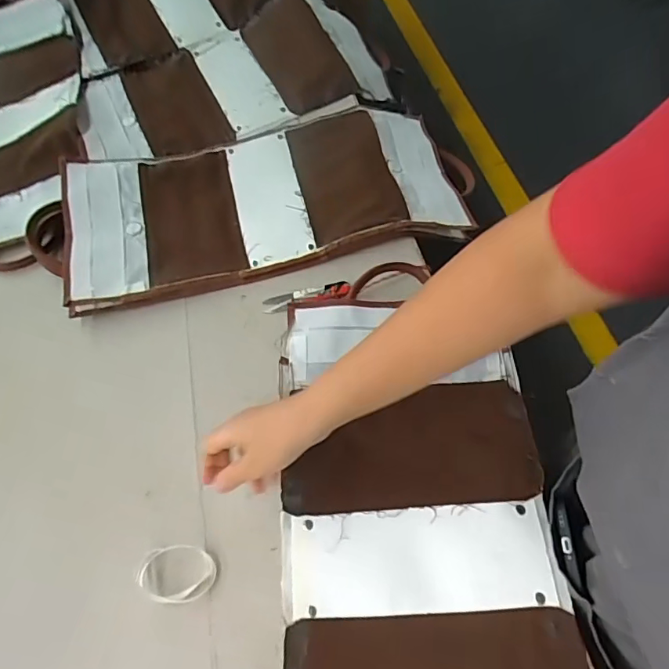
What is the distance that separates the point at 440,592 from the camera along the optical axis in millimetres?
453

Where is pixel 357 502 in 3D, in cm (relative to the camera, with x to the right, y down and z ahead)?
(2.2, 16.3, 49.1)

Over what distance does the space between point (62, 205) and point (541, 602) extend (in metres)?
0.699

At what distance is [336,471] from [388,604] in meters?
0.125

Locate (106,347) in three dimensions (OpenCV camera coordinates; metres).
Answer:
(-0.277, 0.016, 0.613)

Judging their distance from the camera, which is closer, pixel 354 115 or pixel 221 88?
pixel 354 115

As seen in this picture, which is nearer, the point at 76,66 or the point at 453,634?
the point at 453,634

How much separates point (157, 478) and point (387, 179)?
466mm

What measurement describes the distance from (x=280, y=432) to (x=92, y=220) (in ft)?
1.440

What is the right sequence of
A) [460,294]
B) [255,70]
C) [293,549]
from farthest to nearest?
[255,70] > [293,549] > [460,294]

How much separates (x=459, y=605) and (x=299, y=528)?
0.158 meters

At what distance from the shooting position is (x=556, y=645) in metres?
0.418

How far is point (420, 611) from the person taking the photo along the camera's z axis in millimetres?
448

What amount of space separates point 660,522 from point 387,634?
0.308 m

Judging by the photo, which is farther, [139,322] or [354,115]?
[354,115]

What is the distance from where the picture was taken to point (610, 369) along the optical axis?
257 mm

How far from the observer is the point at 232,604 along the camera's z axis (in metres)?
0.468

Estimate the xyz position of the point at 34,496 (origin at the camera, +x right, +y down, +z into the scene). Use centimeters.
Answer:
(-34.1, 18.4, 57.4)

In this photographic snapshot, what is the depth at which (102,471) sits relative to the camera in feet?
1.971

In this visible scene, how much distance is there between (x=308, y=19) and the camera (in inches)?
33.21

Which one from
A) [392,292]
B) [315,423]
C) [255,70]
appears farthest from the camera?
[255,70]

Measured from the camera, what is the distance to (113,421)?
24.08 inches

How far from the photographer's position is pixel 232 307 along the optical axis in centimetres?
62.2
